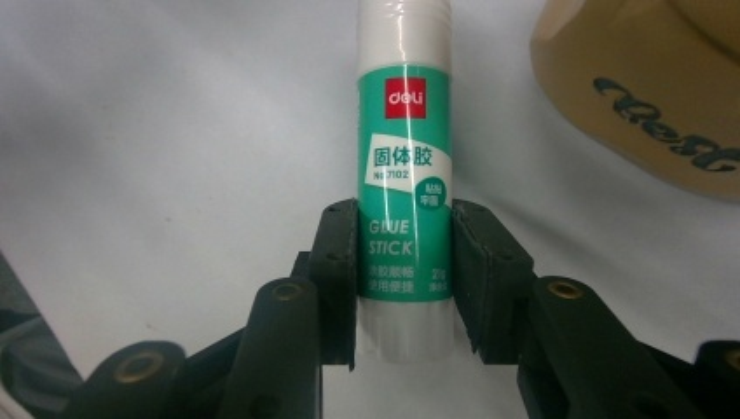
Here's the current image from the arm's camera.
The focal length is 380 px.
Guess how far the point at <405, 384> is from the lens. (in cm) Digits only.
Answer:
11.8
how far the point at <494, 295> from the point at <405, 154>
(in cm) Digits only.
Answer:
3.2
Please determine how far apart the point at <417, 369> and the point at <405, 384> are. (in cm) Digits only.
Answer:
0.6
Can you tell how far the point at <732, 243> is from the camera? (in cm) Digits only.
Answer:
9.9
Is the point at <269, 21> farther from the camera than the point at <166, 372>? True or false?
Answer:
true
